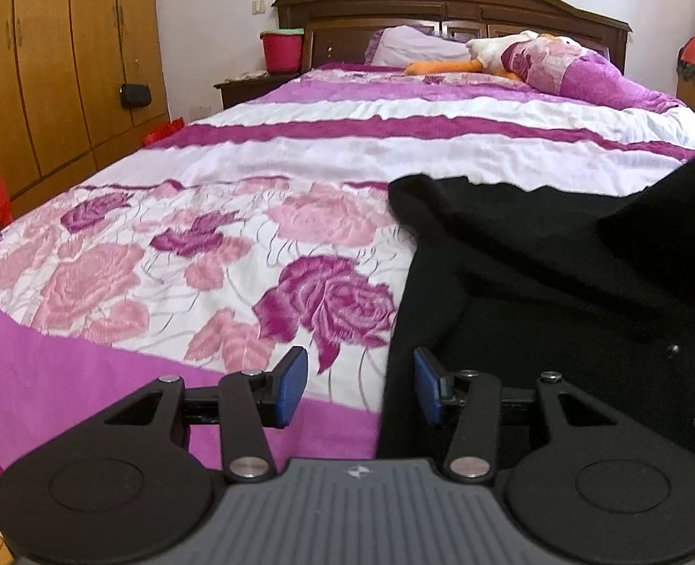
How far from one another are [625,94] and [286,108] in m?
1.011

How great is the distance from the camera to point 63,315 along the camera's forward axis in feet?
0.823

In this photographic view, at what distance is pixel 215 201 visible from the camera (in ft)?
1.311

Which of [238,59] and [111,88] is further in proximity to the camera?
[238,59]

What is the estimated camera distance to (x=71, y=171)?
5.097ft

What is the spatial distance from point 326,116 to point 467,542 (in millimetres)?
842

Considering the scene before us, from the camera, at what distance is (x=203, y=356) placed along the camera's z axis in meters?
0.217

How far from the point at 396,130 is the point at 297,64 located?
160.7 cm

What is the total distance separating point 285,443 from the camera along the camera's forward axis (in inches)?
6.71

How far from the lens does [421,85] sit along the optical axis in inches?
46.57

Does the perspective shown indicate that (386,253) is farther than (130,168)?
No

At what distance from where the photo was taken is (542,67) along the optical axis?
97.5cm

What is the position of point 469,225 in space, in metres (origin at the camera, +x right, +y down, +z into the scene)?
(0.096, -0.044, 0.281)

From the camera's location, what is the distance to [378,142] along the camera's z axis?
50.8 cm

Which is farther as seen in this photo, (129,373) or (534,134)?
(534,134)

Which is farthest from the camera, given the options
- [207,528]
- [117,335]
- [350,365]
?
[117,335]

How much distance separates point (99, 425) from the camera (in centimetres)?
6.4

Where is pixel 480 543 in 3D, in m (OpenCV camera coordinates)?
(0.019, 0.038, 0.042)

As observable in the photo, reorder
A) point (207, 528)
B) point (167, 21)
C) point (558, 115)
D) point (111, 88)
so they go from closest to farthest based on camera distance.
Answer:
point (207, 528) < point (558, 115) < point (111, 88) < point (167, 21)

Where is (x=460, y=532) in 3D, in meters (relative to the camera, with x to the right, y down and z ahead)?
(0.016, 0.037, 0.045)

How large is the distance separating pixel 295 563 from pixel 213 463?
0.473ft

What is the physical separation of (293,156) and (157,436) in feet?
1.571

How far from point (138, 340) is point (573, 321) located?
0.291 metres
